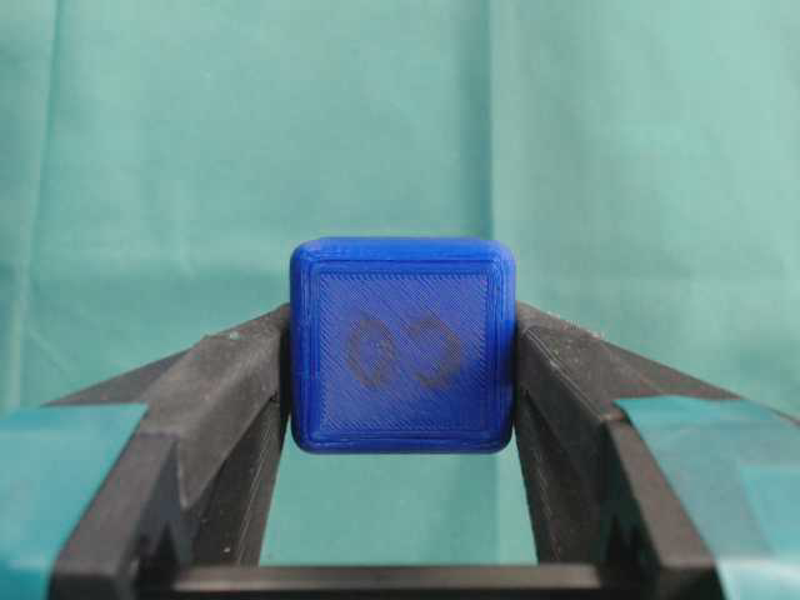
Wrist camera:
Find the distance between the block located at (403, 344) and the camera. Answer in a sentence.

It's about 14.6 cm away.

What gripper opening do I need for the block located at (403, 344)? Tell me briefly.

4.1 cm wide.

